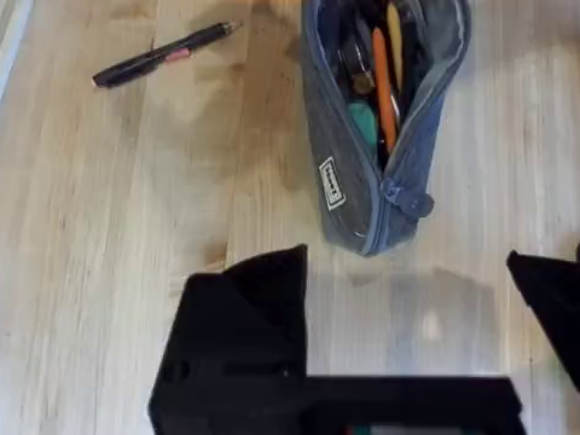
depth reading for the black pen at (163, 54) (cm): 42
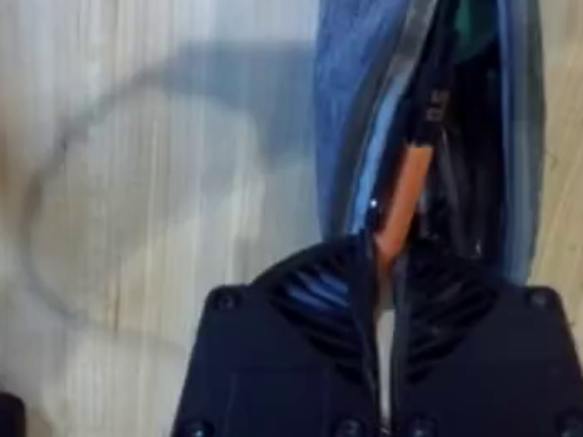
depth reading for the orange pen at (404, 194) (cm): 18
